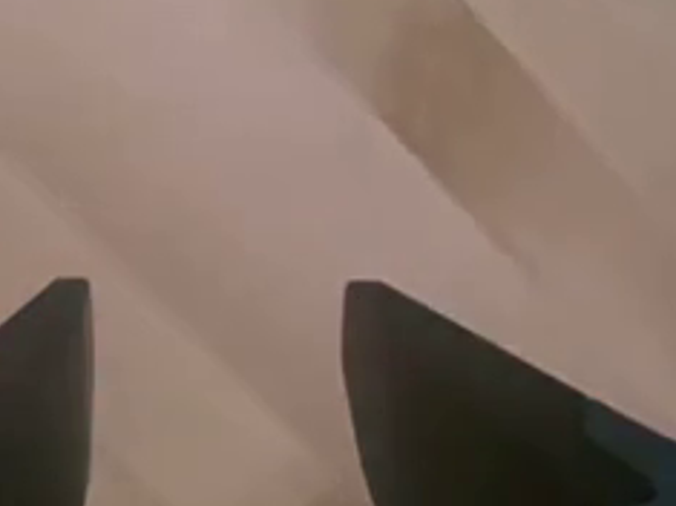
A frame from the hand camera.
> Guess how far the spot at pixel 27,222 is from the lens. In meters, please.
0.280 meters
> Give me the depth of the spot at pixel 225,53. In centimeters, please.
29.2 centimeters
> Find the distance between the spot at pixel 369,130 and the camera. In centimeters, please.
31.1 centimeters
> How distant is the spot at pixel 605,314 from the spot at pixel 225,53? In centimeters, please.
16.1 centimeters
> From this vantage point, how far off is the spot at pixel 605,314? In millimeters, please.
348 millimeters
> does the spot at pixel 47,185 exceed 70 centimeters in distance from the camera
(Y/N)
N
